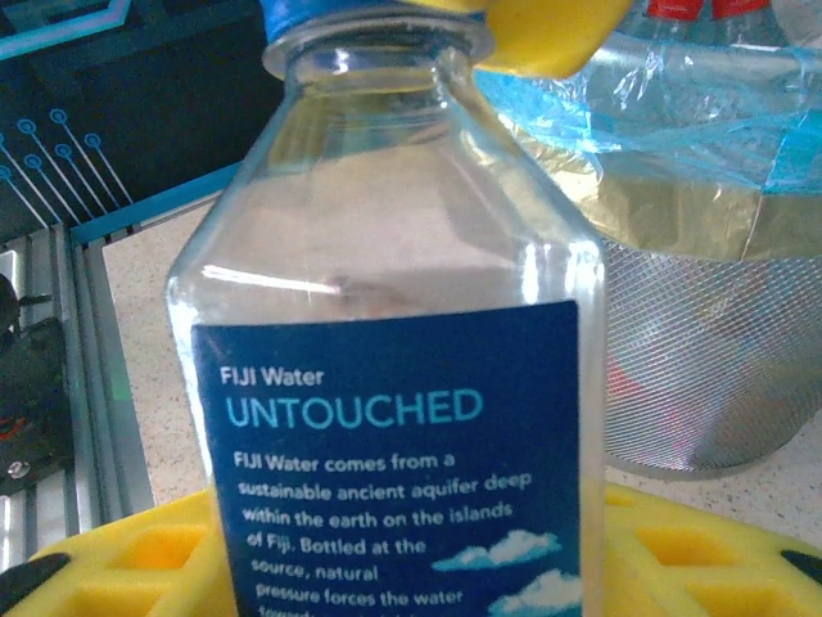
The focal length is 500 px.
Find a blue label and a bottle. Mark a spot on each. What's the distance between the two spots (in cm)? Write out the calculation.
Blue label: at (394, 456), depth: about 5.0 cm
Bottle: at (387, 296), depth: about 5.0 cm
Offset across the image: about 1.6 cm
Depth offset = 5.0 - 5.0 = 0.0 cm
Distance = sqrt(offset across the image^2 + depth offset^2) = sqrt(1.6^2 + 0.0^2) = 1.6 cm
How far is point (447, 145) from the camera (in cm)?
6.1
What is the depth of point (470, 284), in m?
0.050
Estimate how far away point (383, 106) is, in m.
0.064
